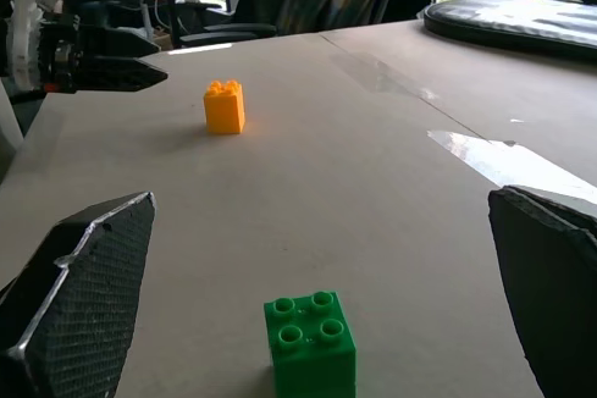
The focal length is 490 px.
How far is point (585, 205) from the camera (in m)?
0.08
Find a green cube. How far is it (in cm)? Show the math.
Location: (310, 357)
Endpoints: (272, 363), (355, 352)
Span in pixels = √((355 − 272)² + (363 − 352)²) = 84 px
Physical span ≈ 3.1 cm
Distance = focal length × physical span ÷ span in pixels = 490 × 3.1 ÷ 84 = 18.1 cm
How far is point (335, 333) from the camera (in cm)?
18.6
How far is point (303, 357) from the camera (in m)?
0.18
